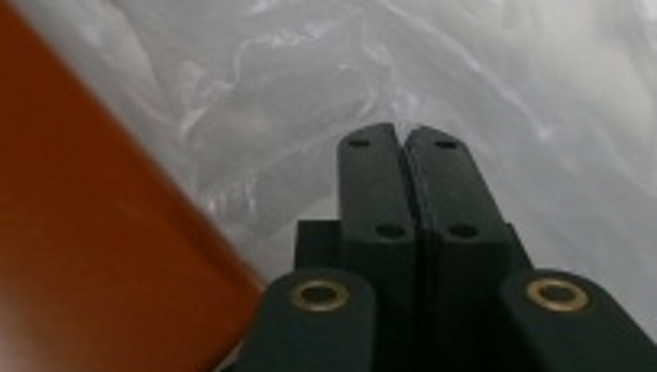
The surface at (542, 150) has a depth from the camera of 6 inches.
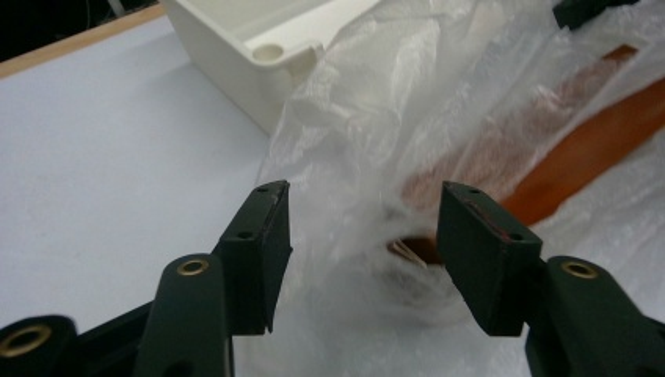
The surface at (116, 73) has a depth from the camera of 12 inches.
